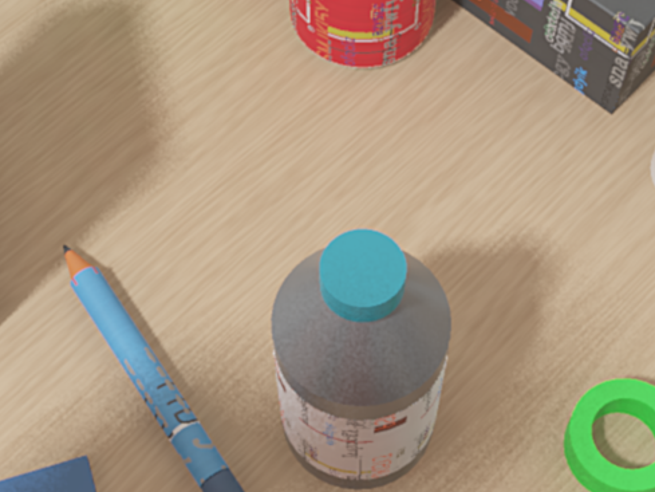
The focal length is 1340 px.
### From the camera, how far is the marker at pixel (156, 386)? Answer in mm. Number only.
582

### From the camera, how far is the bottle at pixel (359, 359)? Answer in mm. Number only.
474

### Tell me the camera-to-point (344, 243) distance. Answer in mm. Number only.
462

